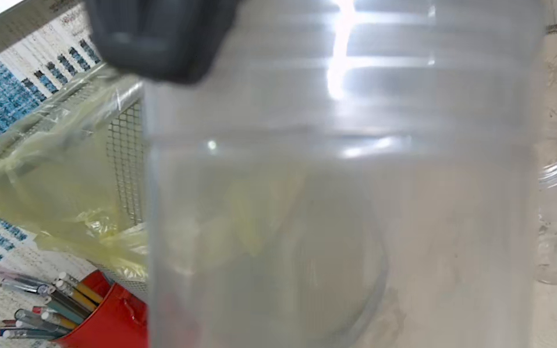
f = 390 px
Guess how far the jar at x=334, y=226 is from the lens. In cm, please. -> 5.8
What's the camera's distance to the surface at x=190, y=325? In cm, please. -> 6.2
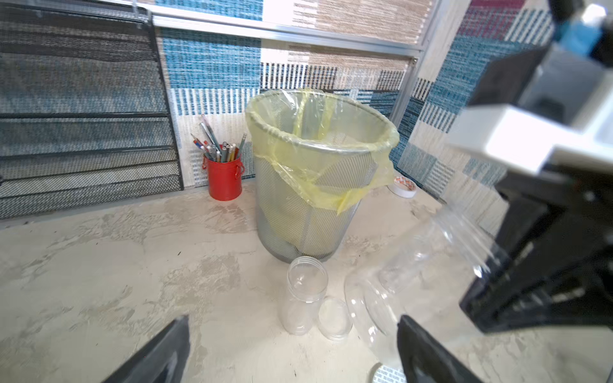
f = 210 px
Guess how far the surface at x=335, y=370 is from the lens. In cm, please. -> 33.5
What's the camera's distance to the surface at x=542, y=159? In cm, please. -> 9.2
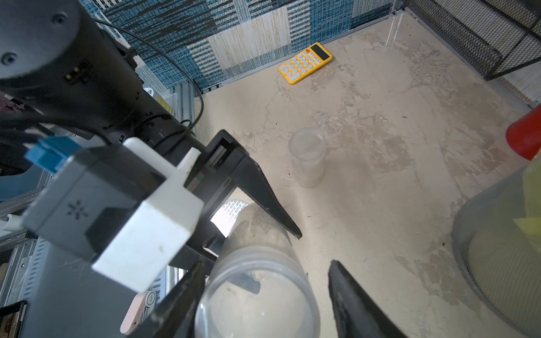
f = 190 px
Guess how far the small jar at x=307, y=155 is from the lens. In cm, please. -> 31.8
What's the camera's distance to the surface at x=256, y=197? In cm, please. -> 14.9
